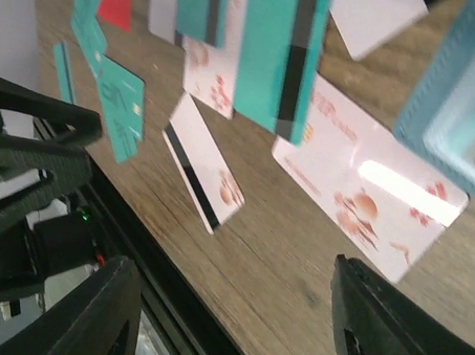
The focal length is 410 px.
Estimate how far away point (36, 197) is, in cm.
18.2
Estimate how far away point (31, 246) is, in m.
0.42
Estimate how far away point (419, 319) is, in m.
0.06
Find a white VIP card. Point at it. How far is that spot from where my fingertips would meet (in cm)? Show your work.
Where the fingertips would meet: pixel (236, 281), depth ~ 9.5 cm
White VIP card: pixel (384, 196), depth ~ 16.8 cm
Forward = object depth - fingertip depth = 16.8 - 9.5 = 7.3 cm
Right of the fingertips ~ 6.2 cm
Down from the fingertips ~ -0.9 cm
Distance = sqrt(forward**2 + right**2 + down**2) = sqrt(7.3**2 + 6.2**2 + (-0.9)**2) = 9.6 cm
